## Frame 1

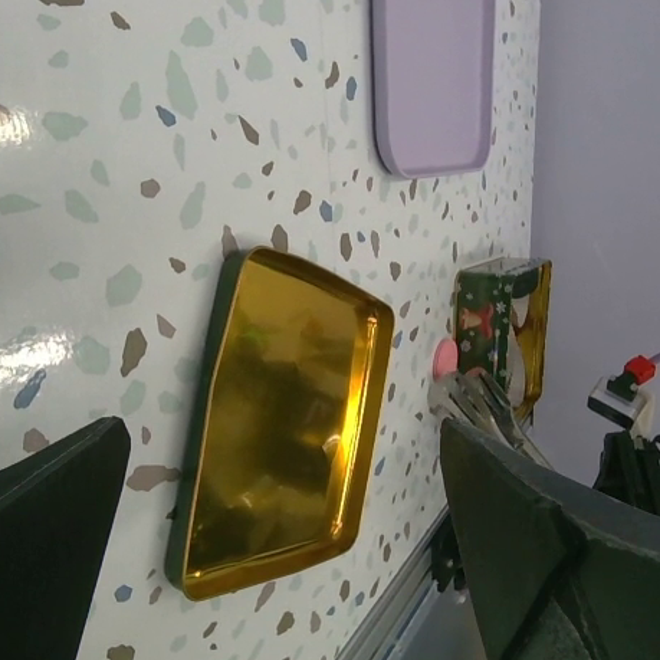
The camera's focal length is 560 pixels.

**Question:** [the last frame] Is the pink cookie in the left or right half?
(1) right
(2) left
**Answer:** (1)

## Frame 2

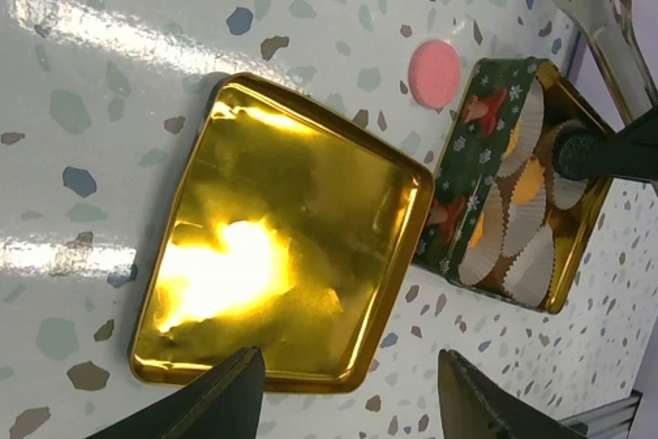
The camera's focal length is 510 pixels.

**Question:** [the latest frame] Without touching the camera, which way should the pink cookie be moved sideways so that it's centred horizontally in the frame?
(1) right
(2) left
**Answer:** (2)

